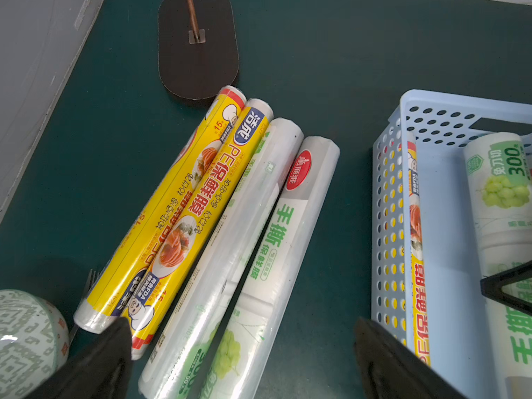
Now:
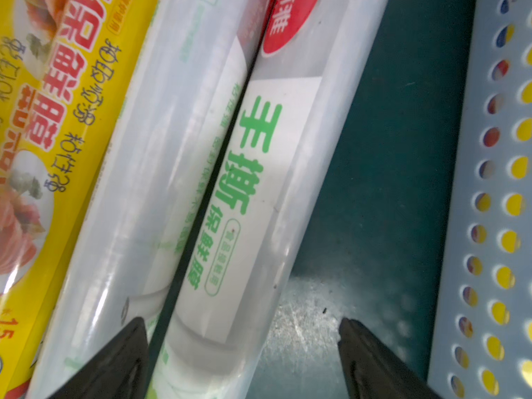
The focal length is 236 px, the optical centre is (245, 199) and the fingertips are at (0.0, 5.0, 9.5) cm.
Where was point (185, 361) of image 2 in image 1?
[250, 311]
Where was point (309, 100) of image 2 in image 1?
[303, 207]
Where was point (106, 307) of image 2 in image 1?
[217, 283]
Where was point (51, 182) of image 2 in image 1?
[196, 229]
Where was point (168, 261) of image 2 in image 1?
[242, 267]
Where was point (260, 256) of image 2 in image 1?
[284, 265]
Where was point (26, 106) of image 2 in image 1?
[186, 198]
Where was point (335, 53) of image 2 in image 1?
[313, 192]
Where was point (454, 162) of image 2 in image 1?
[372, 241]
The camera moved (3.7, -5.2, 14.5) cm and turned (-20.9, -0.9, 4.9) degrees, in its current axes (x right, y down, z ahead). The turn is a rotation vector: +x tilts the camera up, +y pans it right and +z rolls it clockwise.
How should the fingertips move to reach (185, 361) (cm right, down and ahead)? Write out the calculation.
Same point in image 1: (250, 311)
Lens distortion: small
Corrected for the turn = (250, 311) rotated by (20.9, 0.9, -4.9) degrees = (258, 217)
Disparity in y = 217 - 361 = -144 px
Pixels from centre = 217 - 199 = 18 px
Depth = (focal length * move down - pixels from centre * move ahead) / disparity = (236 * (-5.2) - 18 * 14.5) / (-144) = (-1227.2 - 261) / (-144) = -1488.2 / (-144) = 10.3 cm
Right of the camera ~ -2.6 cm
Down from the camera ~ 6.6 cm
Offset = (right, down, depth) - fingertips = (-2.6, 6.6, 10.3) - (0.0, 5.0, 9.5) = (-2.6, 1.6, 0.8) cm
Between the fingers? maybe
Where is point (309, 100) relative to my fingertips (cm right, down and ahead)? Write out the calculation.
Same point in image 1: (303, 207)
Lens distortion: small, but non-square pixels can throw off triangulation
Depth by eye ~ 8.9 cm
Right of the camera ~ 2.4 cm
Down from the camera ~ -3.5 cm
Offset = (right, down, depth) - fingertips = (2.4, -3.5, 8.9) - (0.0, 5.0, 9.5) = (2.4, -8.5, -0.6) cm
Between the fingers? no
